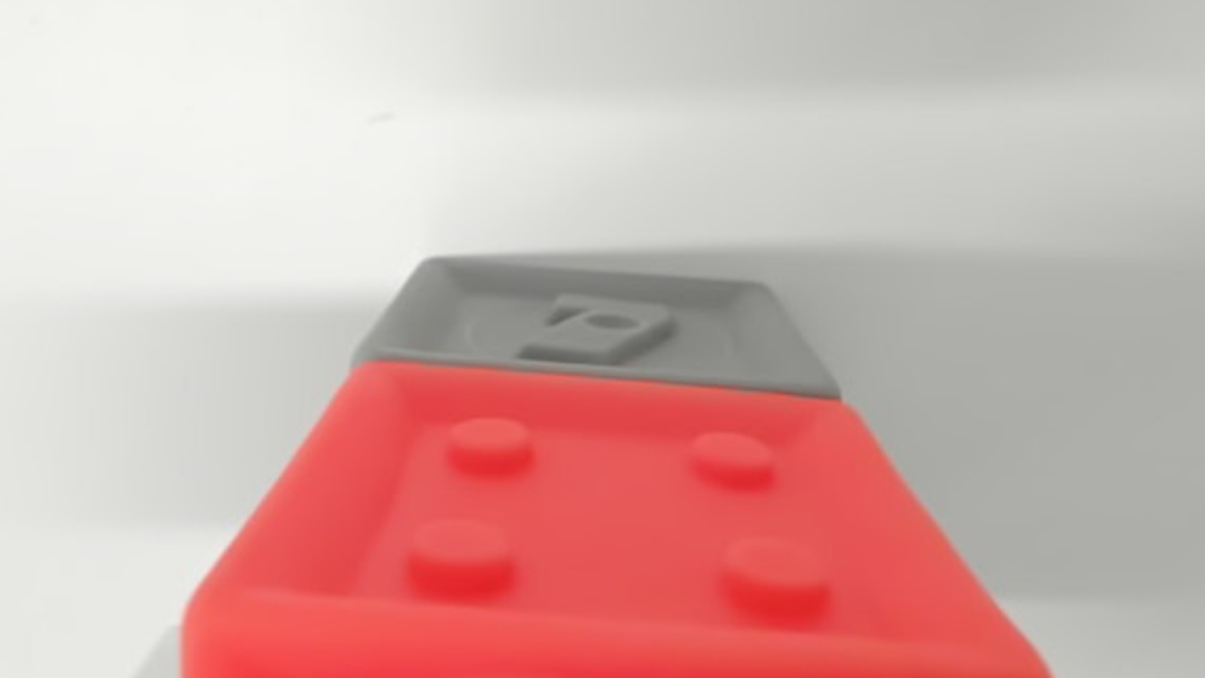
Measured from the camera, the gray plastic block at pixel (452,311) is fifteen centimetres away.
